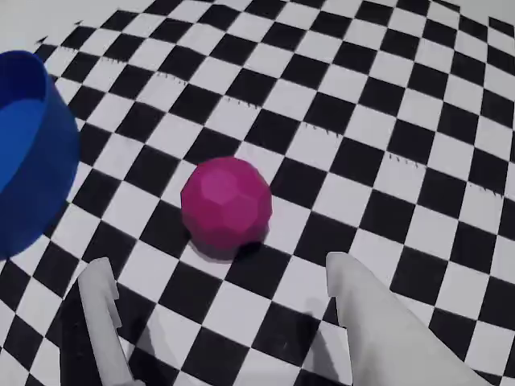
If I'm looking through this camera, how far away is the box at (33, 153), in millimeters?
approx. 148 millimeters

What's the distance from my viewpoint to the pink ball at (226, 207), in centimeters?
approx. 14.7 centimeters

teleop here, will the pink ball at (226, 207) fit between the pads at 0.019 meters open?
no

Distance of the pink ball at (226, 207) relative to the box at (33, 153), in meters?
approx. 0.084 meters

